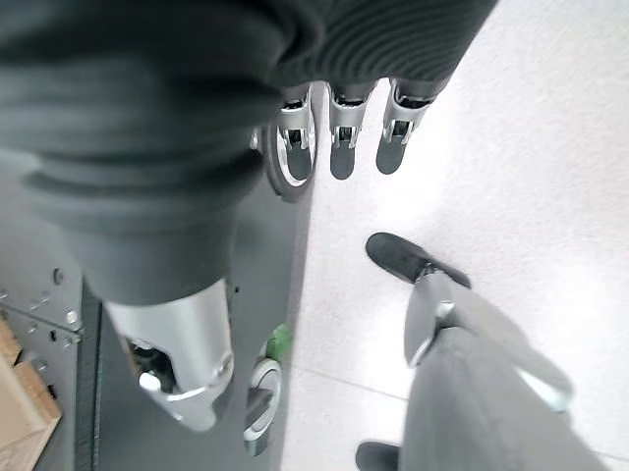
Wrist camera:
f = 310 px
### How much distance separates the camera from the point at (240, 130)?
57 millimeters

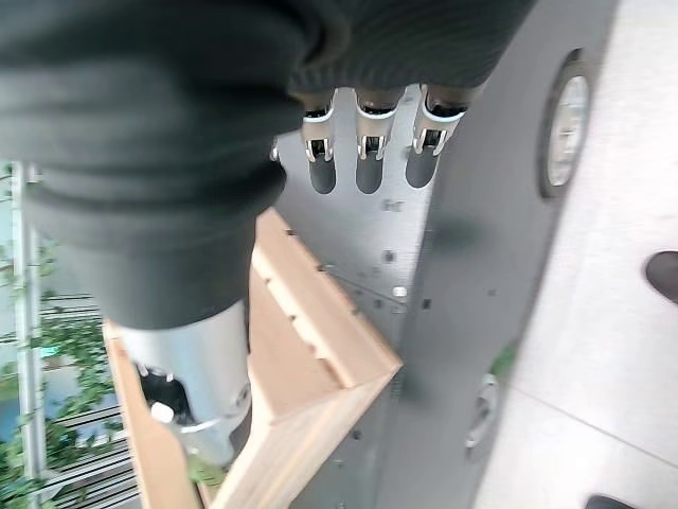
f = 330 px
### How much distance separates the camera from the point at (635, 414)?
540 millimeters

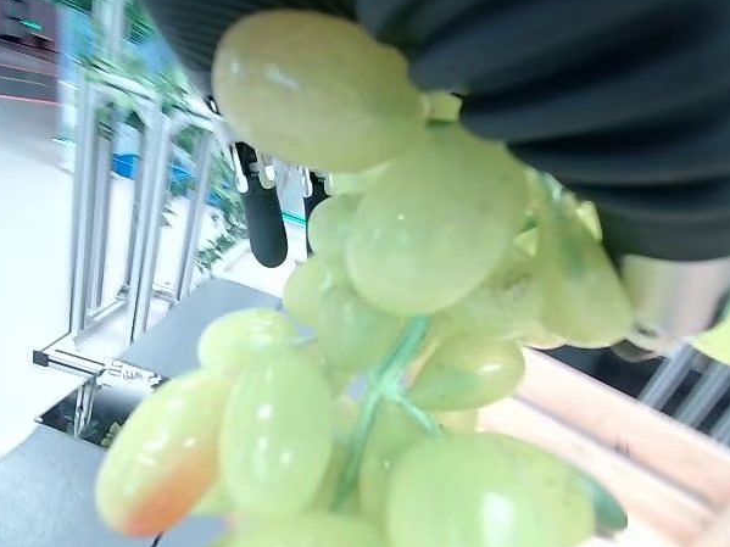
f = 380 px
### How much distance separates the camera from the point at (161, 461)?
77 millimeters

